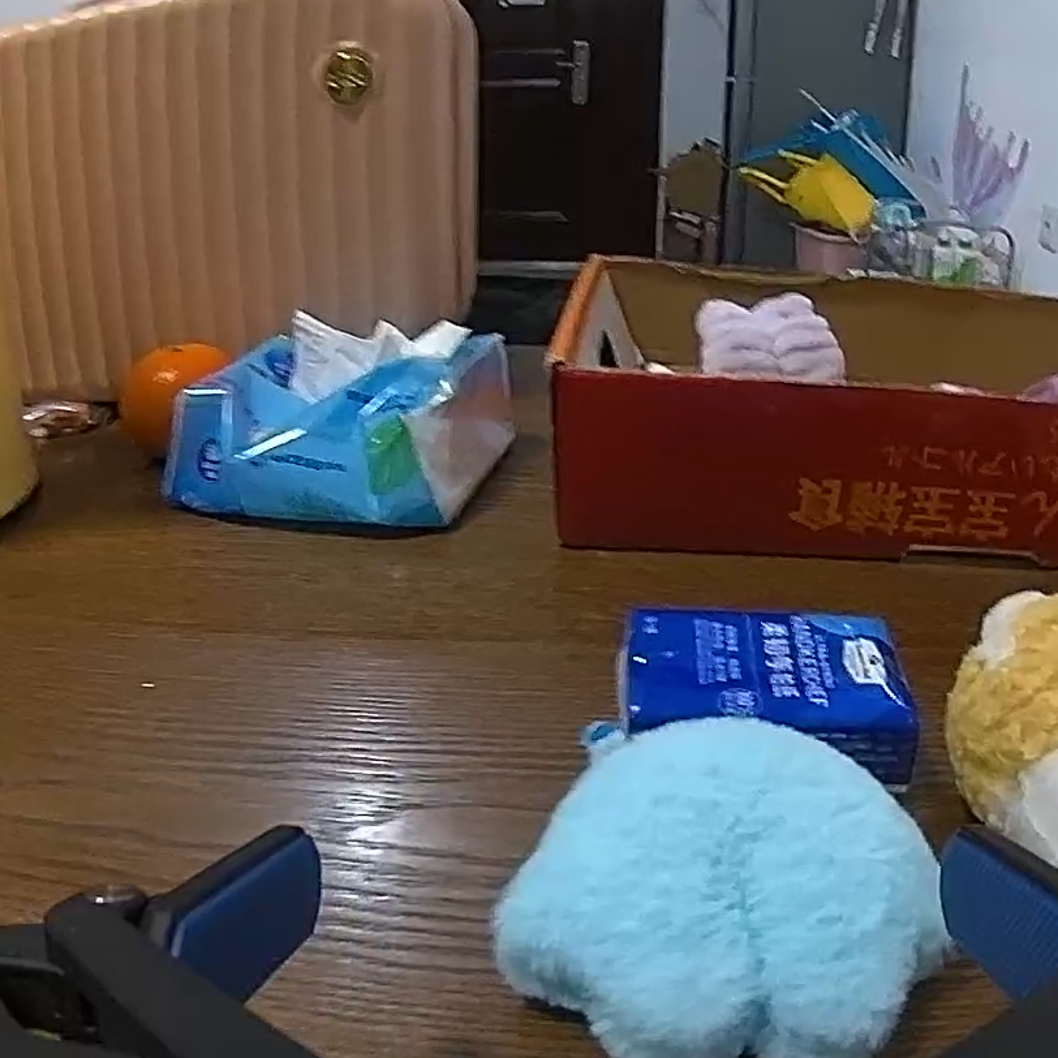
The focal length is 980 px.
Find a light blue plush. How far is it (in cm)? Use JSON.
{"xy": [730, 834], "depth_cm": 18.5}
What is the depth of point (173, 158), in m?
0.42
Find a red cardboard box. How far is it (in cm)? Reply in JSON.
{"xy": [899, 495], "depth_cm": 34.5}
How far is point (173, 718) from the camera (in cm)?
26.2
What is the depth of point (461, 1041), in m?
0.18
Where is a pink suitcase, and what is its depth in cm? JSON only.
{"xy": [222, 157], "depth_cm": 42.0}
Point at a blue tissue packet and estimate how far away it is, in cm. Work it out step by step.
Position in the image: (769, 665)
Edges: (618, 669), (917, 709)
Span in the image = √((917 - 618)² + (709 - 669)²) = 302 px
Real span ≈ 7.7 cm
Distance = focal length · real span / span in the image = 980 · 7.7 / 302 = 25.0 cm
